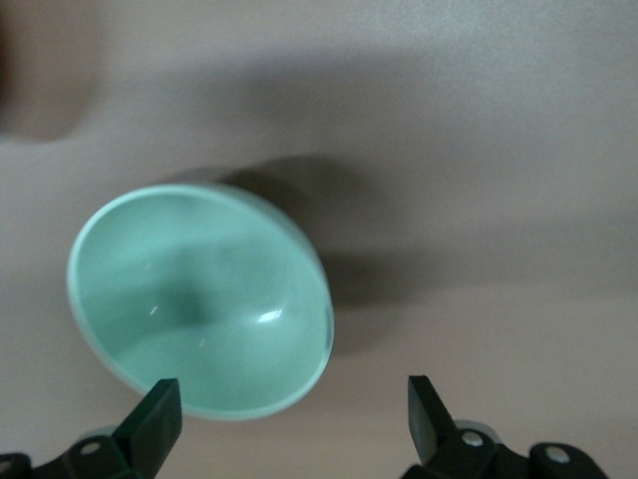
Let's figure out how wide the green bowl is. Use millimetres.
About 140 millimeters, judging by the image.
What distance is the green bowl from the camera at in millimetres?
Somewhere near 237 millimeters.
